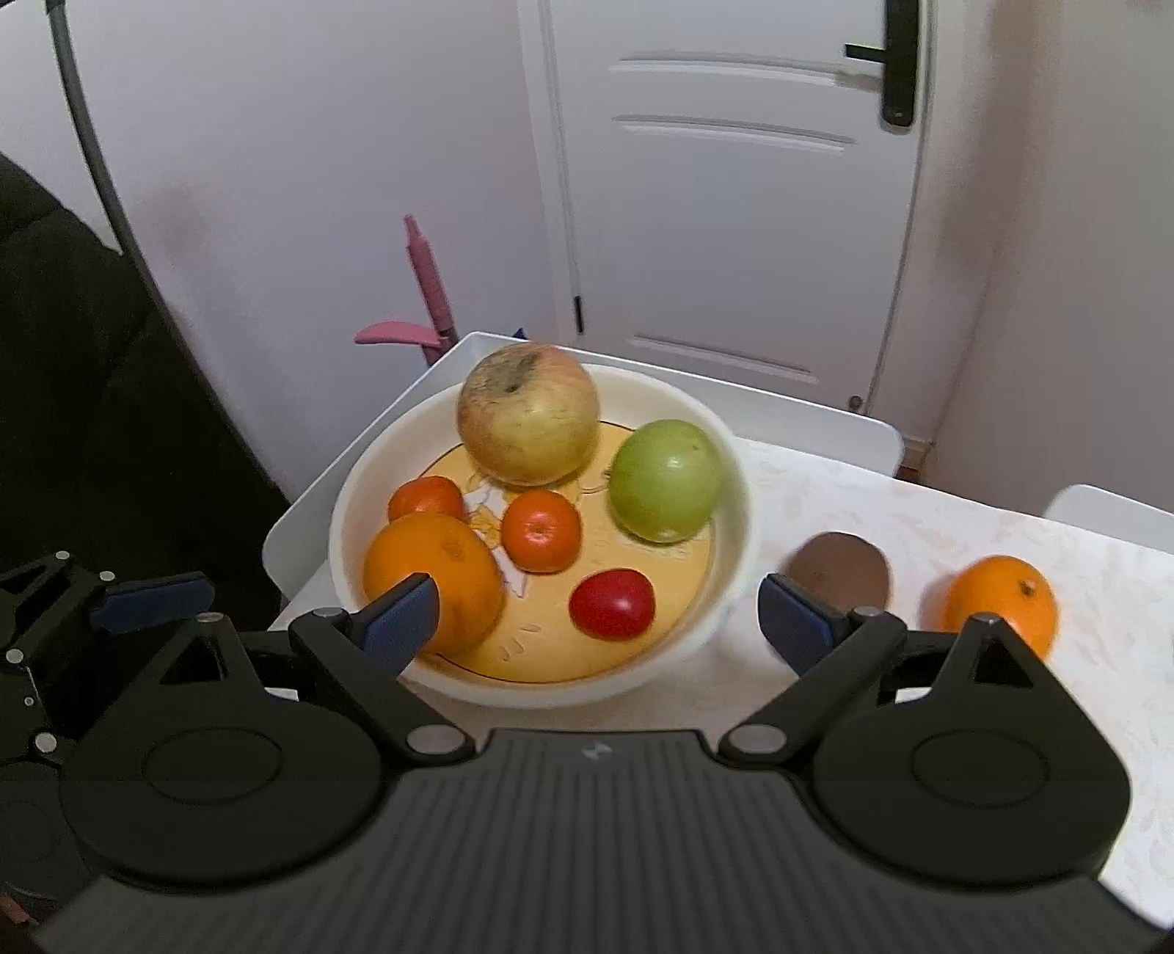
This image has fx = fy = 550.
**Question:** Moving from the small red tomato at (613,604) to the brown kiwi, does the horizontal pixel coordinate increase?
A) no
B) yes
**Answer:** B)

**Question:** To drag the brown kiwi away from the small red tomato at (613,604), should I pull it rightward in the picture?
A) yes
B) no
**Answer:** A)

